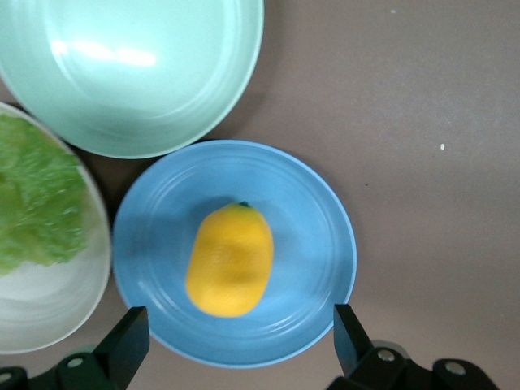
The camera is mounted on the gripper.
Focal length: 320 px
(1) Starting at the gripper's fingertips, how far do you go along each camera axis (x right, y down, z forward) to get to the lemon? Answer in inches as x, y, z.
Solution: [-0.4, -0.6, 2.1]
